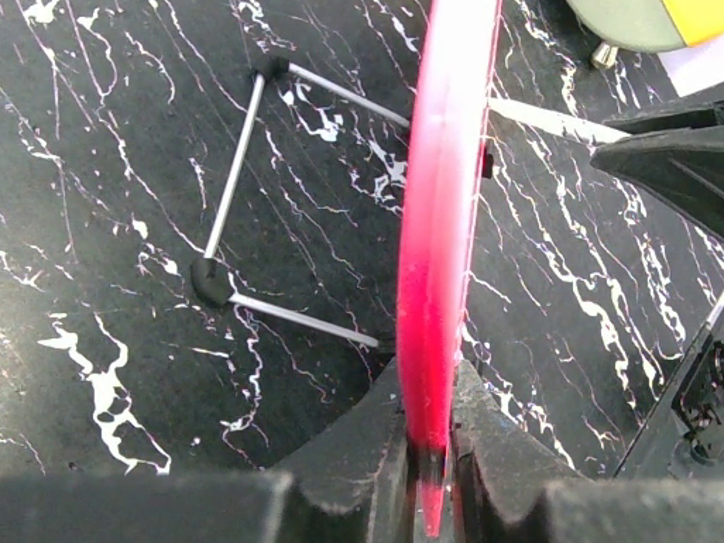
Where along the depth axis is the point at <242, 397>, counting from the camera, in millimeters?
Answer:
298 mm
Which of the point at <186, 113> and the point at <720, 385> is at the greater distance from the camera?
Answer:
the point at <720, 385>
Is distance camera to the point at <569, 401> smaller than 240 mm? Write 1 for yes and 0 for no.
Answer:
0
How far back from the lens is the point at <240, 147>, in millimeters?
Answer:
340 mm
The point at <446, 103> — depth, in millimeters?
Answer:
73 mm
Compute the norm of the vector from the point at <720, 385> to the point at <186, 113>. Answer in millimeters.
Answer:
518 mm
